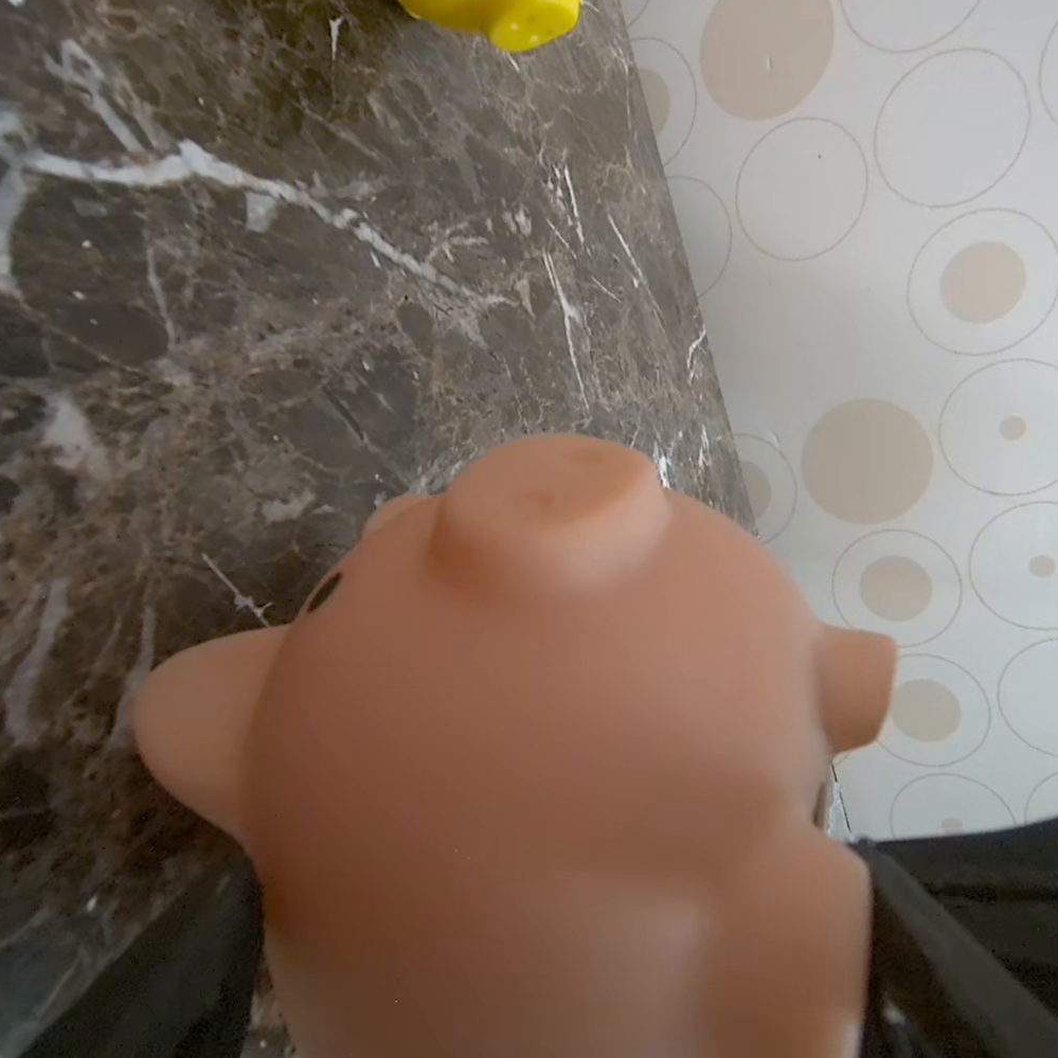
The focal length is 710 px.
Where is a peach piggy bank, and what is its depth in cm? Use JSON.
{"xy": [508, 765], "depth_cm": 8.4}
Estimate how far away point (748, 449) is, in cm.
66.0
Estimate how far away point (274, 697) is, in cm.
9.9
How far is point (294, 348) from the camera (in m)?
0.173
